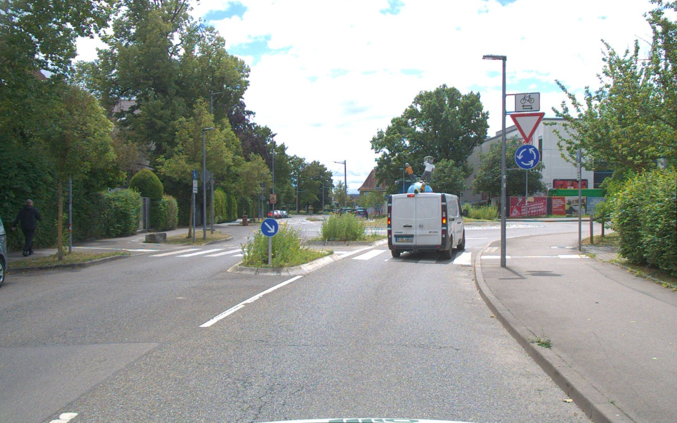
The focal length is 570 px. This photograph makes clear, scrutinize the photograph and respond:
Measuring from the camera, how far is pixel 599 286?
1026 cm

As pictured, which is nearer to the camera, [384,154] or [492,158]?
[492,158]

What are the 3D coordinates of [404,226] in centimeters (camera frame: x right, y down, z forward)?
(179, 52, 1688)

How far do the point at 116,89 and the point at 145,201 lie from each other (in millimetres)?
16243

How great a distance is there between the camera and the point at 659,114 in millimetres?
12886

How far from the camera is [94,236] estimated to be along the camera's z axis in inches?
1032

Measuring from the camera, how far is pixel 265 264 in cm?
1340

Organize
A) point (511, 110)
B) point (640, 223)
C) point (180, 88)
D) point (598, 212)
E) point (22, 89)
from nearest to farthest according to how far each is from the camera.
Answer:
point (640, 223) → point (511, 110) → point (22, 89) → point (598, 212) → point (180, 88)

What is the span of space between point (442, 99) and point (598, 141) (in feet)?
176

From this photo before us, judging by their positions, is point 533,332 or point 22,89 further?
point 22,89

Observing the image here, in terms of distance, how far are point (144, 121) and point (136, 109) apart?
840cm

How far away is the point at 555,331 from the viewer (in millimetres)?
6768

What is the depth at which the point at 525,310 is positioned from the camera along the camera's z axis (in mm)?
8288

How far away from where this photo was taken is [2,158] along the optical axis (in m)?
17.8

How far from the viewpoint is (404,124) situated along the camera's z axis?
79583 mm

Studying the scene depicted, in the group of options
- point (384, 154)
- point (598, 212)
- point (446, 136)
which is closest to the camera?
point (598, 212)

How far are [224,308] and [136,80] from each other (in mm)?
43859

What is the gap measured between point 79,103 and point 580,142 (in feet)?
55.2

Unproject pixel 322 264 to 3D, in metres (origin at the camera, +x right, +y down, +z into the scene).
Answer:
(-0.54, 1.37, 14.44)

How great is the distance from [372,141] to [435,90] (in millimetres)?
10272

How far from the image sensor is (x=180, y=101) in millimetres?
48153

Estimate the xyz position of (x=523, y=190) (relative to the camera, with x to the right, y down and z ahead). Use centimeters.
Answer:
(1820, -165, 5760)

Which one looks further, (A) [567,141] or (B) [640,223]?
(A) [567,141]
